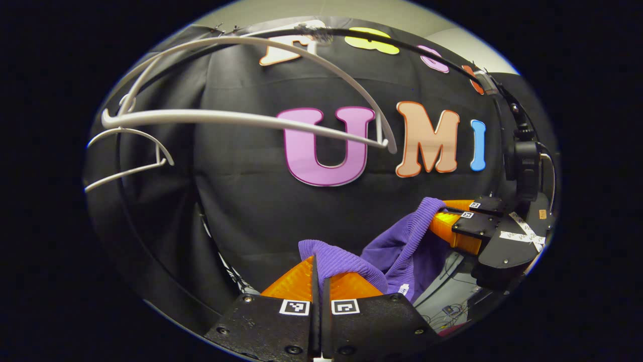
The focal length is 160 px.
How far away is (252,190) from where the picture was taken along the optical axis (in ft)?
1.603

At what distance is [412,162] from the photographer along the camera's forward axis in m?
0.476

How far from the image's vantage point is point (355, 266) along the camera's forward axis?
0.110m

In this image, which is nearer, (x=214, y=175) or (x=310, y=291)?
(x=310, y=291)

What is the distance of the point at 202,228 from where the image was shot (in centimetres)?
44.3

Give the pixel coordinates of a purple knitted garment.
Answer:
[402,251]

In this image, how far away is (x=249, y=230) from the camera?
0.495 meters

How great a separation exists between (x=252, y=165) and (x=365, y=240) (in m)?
0.484

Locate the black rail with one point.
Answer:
(402, 45)

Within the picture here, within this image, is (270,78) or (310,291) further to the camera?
(270,78)

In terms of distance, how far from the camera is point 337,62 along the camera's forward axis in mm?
393

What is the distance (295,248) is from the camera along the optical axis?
0.519 meters

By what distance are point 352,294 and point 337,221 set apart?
0.446 m

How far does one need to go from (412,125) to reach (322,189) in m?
0.389

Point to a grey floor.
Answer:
(447, 296)

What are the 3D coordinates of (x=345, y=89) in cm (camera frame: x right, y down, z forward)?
(8.0, -34.1, 42.5)

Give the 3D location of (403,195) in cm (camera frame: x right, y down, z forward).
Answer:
(28.8, 4.6, 50.8)

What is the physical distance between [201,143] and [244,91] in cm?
25.8

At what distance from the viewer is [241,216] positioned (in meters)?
0.493

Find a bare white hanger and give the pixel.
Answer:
(241,118)

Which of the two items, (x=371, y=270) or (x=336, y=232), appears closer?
(x=371, y=270)
